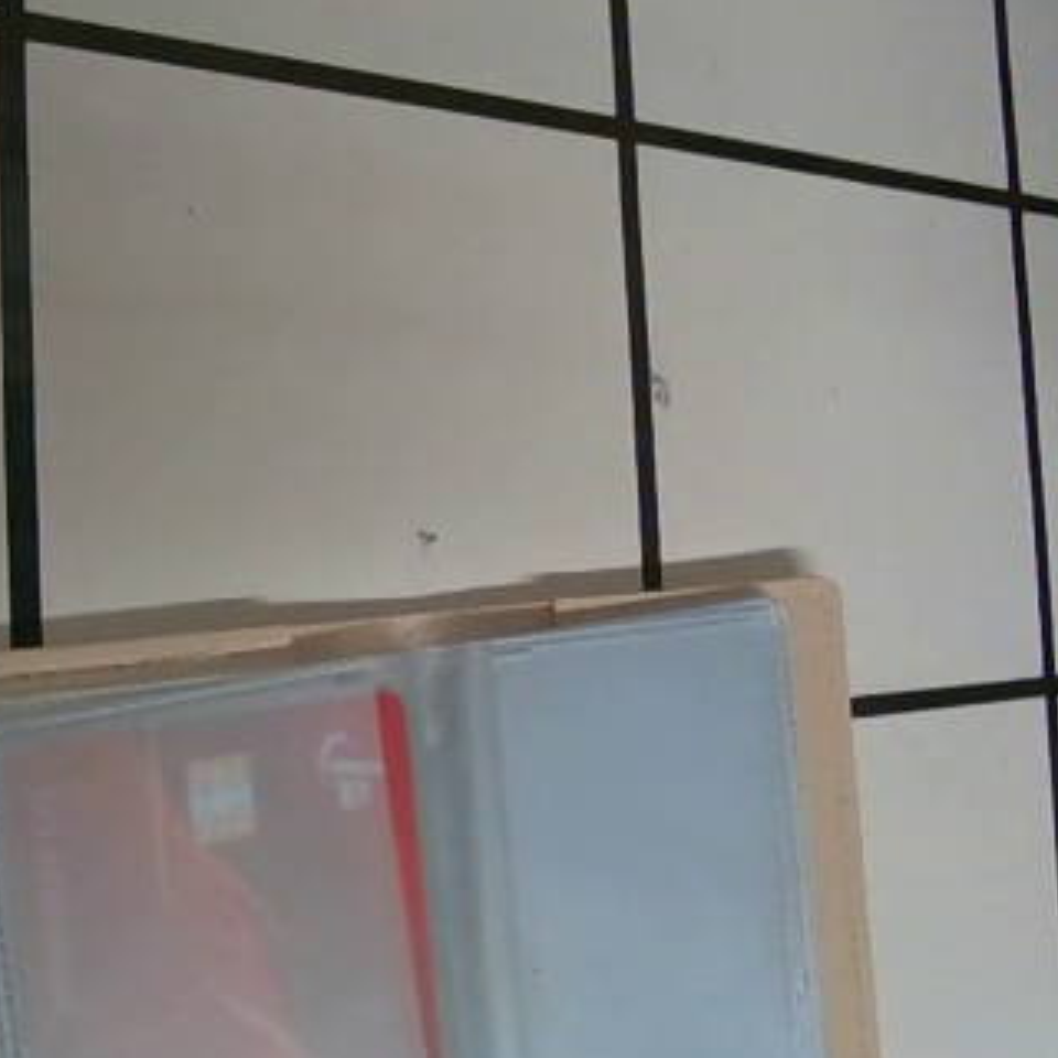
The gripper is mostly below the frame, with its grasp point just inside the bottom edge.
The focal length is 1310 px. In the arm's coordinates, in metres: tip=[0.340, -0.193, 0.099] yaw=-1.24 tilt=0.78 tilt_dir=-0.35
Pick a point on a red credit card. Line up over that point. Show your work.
Red credit card: pixel (209, 851)
Going straight down, the gripper lands at: (144, 891)
Gap right in the picture ≈ 0.008 m
Gap up in the picture ≈ 0.005 m
Picture right, in the arm's axes = (cos(yaw), sin(yaw)) = (cos(-1.24), sin(-1.24)) = (0.325, -0.946)
Picture up, in the arm's axes = (-sin(yaw), cos(yaw)) = (0.946, 0.325)
Move = gap right × picture right + gap up × picture up = 0.008 × (0.325, -0.946) + 0.005 × (0.946, 0.325) = (0.007, -0.006) m
New position = tip + move = (0.340, -0.193) + (0.007, -0.006) = (0.347, -0.199) m
Length of the move = √(0.007² + (-0.006)²) = 0.009 m
Already lined up (within 0.02 m)? 0.009 < 0.02, so yes
